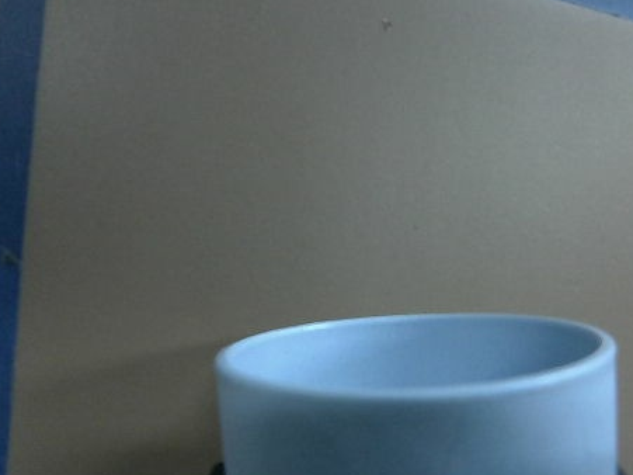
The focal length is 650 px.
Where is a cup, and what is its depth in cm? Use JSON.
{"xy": [404, 450], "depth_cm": 10.1}
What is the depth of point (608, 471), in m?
0.126
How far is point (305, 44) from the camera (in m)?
0.172
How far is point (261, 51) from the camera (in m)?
0.167
